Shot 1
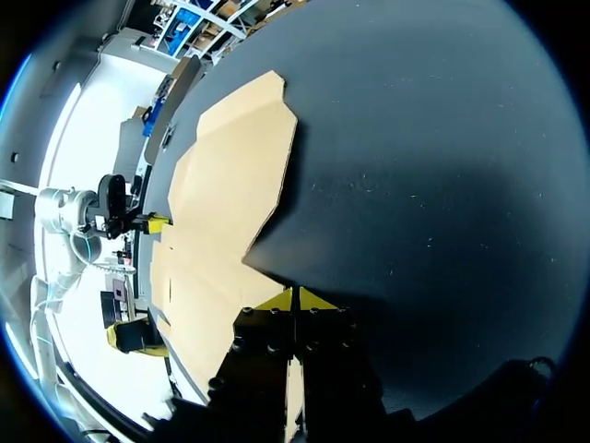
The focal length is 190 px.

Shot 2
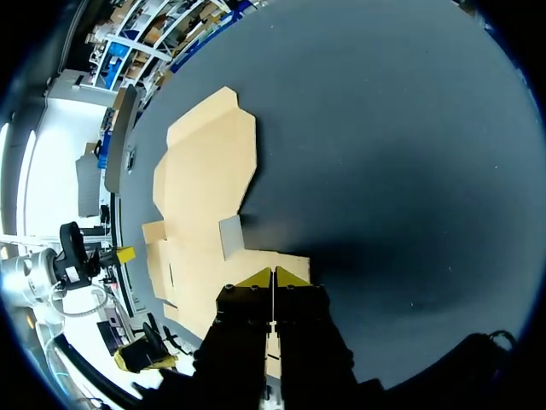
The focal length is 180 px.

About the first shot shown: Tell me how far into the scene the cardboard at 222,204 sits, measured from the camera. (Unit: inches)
Approximately 6.7 in.
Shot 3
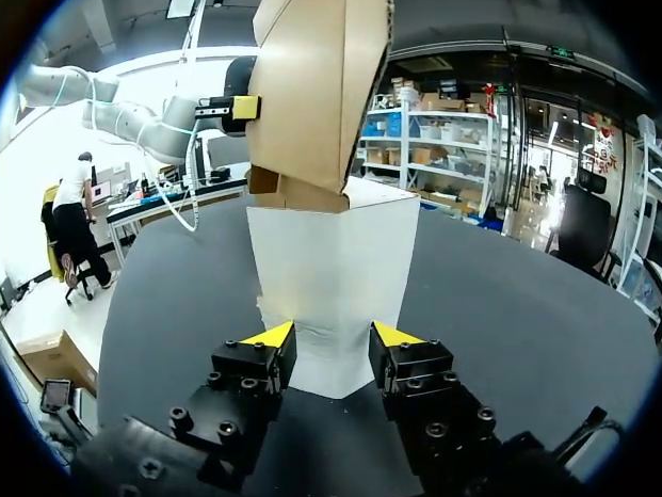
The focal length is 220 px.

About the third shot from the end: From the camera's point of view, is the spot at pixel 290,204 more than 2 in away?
yes
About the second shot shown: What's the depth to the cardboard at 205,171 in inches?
It's 9.0 in away.
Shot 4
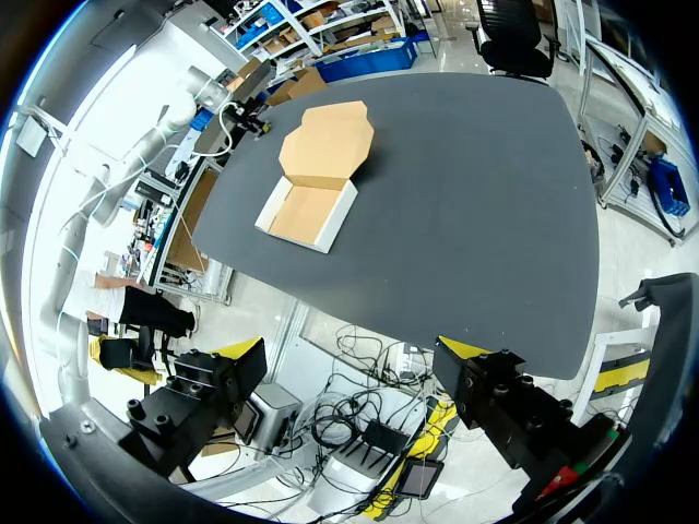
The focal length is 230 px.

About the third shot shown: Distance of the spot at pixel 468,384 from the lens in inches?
5.0 in or so.
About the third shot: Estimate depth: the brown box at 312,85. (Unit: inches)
3.0 in.
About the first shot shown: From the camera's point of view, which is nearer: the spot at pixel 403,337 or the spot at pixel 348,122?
I'd say the spot at pixel 403,337.
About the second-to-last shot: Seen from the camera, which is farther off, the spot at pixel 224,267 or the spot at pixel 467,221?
I'd go with the spot at pixel 467,221.
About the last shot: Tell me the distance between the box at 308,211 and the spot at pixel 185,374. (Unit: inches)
They're about 17.7 in apart.
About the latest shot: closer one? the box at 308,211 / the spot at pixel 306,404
The box at 308,211.
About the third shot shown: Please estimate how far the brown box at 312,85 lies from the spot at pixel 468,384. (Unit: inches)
Around 8.5 in, point to point.
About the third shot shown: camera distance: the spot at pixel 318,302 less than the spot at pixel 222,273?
yes
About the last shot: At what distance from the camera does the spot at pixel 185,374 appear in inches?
The depth is 2.5 in.
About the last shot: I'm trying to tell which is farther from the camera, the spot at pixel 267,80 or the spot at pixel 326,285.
That would be the spot at pixel 267,80.
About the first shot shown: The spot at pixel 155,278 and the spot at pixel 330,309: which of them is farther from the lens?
The spot at pixel 155,278, I'd say.
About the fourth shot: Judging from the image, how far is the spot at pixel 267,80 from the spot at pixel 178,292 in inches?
91.6 in
